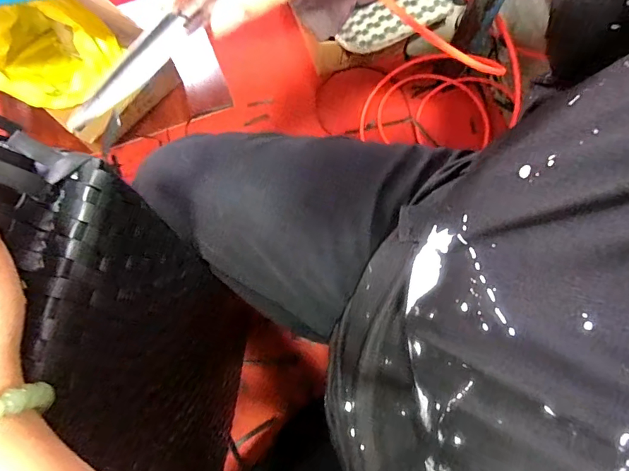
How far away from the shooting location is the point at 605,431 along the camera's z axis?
0.15 m

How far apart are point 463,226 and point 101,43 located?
80.3 cm

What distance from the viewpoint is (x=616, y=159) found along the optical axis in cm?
17.5

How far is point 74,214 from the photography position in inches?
7.93

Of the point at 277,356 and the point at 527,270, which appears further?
the point at 277,356

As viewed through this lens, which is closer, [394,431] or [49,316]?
[49,316]

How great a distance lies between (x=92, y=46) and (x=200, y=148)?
525mm

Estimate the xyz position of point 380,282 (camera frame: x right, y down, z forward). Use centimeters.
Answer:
(5.2, 3.7, 34.5)

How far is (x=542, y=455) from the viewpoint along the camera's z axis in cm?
17.4

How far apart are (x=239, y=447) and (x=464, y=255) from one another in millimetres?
723

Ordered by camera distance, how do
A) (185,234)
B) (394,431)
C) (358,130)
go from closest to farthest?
1. (394,431)
2. (185,234)
3. (358,130)

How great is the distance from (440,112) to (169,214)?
763 mm

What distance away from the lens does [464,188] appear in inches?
9.93

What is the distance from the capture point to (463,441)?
205 millimetres

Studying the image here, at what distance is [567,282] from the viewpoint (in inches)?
7.14

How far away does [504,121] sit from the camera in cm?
100.4

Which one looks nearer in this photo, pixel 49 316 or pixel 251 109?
pixel 49 316

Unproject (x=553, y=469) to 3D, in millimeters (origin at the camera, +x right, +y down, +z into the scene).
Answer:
(91, 89, 169)

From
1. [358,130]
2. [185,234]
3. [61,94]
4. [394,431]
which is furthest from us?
[358,130]

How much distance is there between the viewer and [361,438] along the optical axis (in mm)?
331

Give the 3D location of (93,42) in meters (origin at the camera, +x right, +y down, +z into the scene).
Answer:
(-0.393, -0.343, 0.762)

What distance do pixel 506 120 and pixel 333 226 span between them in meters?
0.80

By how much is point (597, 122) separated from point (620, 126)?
13 millimetres
